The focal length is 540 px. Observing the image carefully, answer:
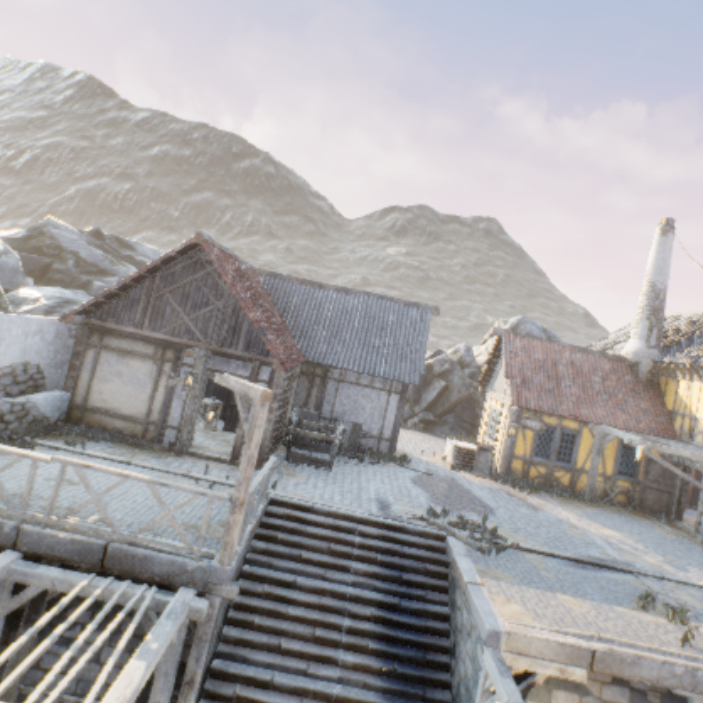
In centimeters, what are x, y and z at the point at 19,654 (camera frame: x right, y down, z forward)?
(-523, 474, 928)

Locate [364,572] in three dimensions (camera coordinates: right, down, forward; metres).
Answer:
(0.33, 4.81, 12.47)

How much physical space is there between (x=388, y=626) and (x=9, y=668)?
666 centimetres

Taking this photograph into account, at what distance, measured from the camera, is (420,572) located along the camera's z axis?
12.7m

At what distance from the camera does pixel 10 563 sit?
28.6ft

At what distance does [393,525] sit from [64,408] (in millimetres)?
9456

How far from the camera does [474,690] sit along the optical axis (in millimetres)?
9605

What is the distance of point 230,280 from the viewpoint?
14438 millimetres

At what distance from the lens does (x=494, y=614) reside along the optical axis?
989cm

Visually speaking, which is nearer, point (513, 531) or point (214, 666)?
point (214, 666)

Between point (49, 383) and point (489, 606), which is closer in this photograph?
point (489, 606)

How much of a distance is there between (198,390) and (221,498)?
6.26 m

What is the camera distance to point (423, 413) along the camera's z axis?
29796mm

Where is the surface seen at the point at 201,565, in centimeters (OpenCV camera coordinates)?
(-245, 347, 939)

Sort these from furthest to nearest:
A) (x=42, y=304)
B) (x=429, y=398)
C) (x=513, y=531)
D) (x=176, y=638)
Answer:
(x=429, y=398)
(x=42, y=304)
(x=513, y=531)
(x=176, y=638)

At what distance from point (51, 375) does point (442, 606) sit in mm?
11692

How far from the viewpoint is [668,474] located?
20.4 meters

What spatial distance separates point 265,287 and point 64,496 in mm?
12194

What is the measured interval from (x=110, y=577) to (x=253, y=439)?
2.90m

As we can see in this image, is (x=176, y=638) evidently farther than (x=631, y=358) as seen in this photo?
No

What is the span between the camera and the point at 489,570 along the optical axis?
1191 centimetres

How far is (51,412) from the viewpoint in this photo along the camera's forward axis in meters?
14.9

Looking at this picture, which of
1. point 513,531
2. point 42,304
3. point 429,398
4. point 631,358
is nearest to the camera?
point 513,531
